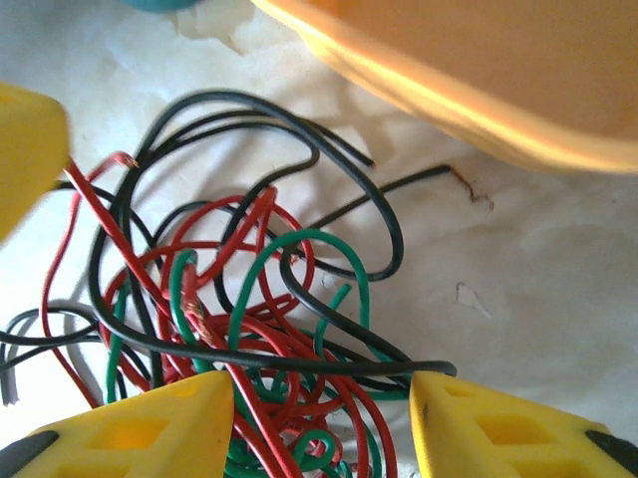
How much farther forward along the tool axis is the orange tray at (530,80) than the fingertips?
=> Approx. 80 millimetres.
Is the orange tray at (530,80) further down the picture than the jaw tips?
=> No.
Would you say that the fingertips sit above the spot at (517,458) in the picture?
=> Yes.
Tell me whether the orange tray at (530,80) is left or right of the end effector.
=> Right.
